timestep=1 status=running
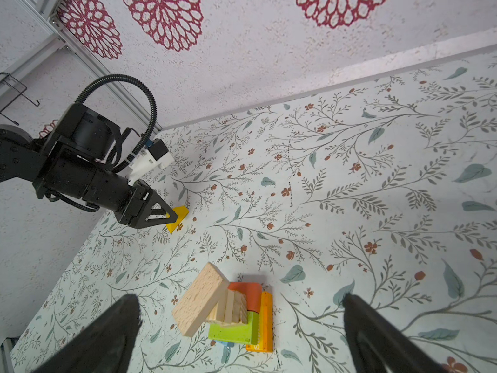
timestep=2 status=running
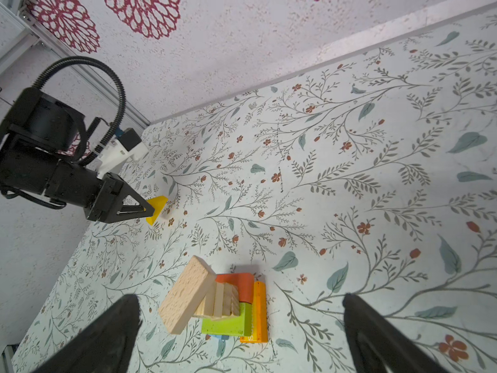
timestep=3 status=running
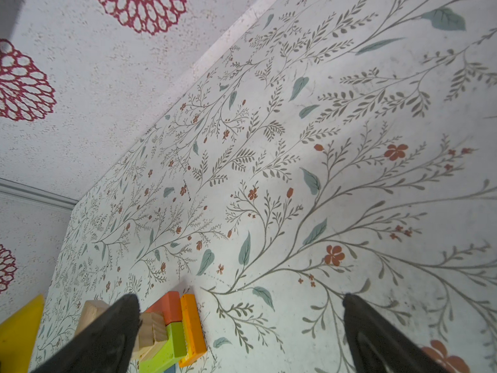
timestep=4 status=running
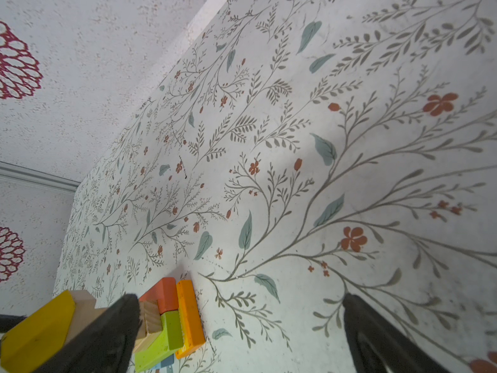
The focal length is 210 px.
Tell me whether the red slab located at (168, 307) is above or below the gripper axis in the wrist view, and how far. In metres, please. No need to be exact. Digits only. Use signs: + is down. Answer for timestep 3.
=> +0.13
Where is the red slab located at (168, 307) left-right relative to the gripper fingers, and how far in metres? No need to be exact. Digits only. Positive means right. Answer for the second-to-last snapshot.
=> -0.08
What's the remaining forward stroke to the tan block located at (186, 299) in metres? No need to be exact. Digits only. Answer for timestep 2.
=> 0.07
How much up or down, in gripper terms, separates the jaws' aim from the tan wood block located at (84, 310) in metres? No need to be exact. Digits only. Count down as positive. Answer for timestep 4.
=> +0.06
